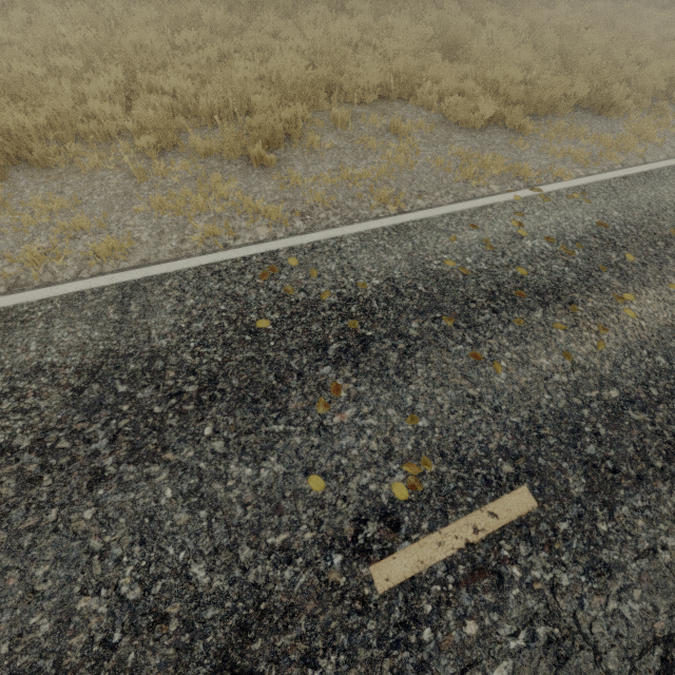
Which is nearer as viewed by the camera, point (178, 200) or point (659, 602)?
point (659, 602)

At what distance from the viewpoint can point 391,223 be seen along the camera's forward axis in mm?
4770

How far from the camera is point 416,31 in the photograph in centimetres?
882

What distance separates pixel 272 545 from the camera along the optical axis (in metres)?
2.49

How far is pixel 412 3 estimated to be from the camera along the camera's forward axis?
10.2 metres

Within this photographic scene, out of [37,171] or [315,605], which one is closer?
[315,605]

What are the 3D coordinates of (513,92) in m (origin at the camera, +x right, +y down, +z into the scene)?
(3.61, -5.04, 6.94)

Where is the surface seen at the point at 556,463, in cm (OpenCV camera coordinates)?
(196, 113, 302)

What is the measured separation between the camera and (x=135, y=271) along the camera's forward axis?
3.88 m

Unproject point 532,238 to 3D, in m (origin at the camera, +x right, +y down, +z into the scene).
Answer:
(2.76, -1.40, 4.79)

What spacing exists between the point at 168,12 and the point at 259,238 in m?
6.94

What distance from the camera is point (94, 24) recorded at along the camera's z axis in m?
7.30

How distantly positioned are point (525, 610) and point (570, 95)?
32.5 ft

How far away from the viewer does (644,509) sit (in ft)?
9.46

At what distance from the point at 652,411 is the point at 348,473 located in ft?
10.4

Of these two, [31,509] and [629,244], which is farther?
[629,244]

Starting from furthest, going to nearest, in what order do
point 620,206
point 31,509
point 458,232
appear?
1. point 620,206
2. point 458,232
3. point 31,509

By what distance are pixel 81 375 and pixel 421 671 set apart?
3.53 m

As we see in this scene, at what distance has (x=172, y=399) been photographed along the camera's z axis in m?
3.04

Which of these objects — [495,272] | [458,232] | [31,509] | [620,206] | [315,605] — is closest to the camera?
[315,605]

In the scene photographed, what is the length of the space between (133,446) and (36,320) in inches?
72.4

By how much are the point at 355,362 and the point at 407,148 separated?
4454 millimetres

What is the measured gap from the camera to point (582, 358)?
3.69 meters
